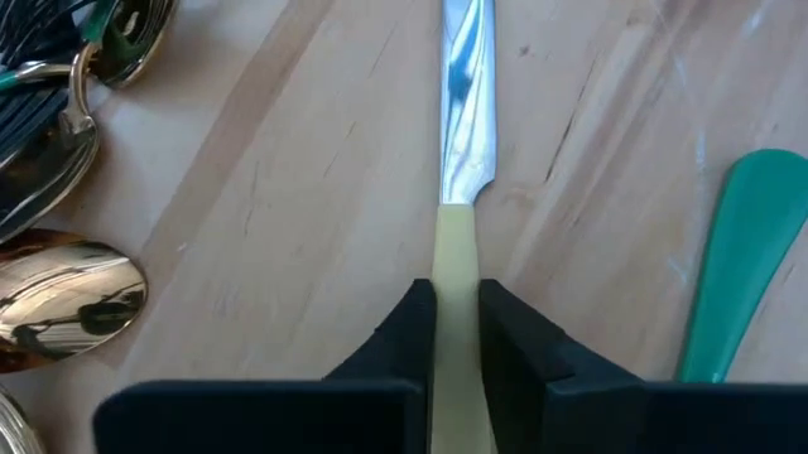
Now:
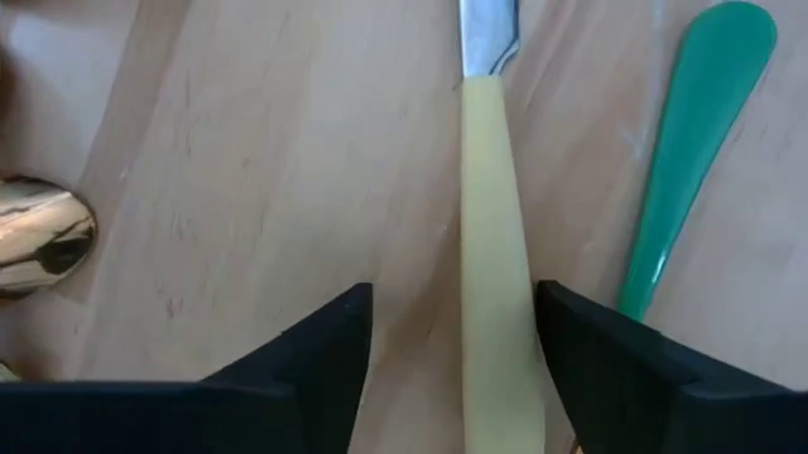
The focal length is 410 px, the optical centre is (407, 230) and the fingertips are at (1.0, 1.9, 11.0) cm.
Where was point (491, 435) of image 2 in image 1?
out of view
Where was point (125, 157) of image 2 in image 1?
[187, 231]
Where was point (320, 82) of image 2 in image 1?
[377, 185]
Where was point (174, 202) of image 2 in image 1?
[227, 277]
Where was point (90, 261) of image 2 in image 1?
[132, 328]
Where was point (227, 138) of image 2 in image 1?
[285, 224]
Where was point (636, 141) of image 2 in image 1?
[682, 270]
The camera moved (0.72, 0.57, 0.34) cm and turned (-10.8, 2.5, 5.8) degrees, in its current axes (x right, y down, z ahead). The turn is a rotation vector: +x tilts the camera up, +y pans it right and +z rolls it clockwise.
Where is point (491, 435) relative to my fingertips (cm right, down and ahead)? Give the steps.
In image 1: out of view, so can't triangulate
Depth ≈ 9.2 cm
Right of the camera = (x - centre x) * depth / focal length = (491 - 407) * 9.2 / 410 = 1.9 cm
Down from the camera = (y - centre y) * depth / focal length = (435 - 230) * 9.2 / 410 = 4.6 cm
Offset = (right, down, depth) - fingertips = (1.9, 4.6, 9.2) - (1.0, 1.9, 11.0) = (0.9, 2.7, -1.8) cm
Between the fingers? no
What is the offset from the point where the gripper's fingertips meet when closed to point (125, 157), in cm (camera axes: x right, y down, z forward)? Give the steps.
In image 1: (187, 231)
Lens distortion: small
Without the rotation = (187, 231) rotated by (10.8, -2.5, -5.8) degrees = (158, 176)
Shift in x = 158 - 125 = 33 px
Pixels from centre = 158 - 407 = -249 px
Depth = (focal length * move right - pixels from centre * move ahead) / shift = (410 * 0.72 - (-249) * 0.34) / 33 = (295.2 - (-84.66)) / 33 = 379.86 / 33 = 11.5 cm
Right of the camera = (x - centre x) * depth / focal length = (125 - 407) * 11.5 / 410 = -7.9 cm
Down from the camera = (y - centre y) * depth / focal length = (157 - 230) * 11.5 / 410 = -2.0 cm
Offset = (right, down, depth) - fingertips = (-7.9, -2.0, 11.5) - (1.0, 1.9, 11.0) = (-8.9, -3.9, 0.5) cm
Between the fingers? no
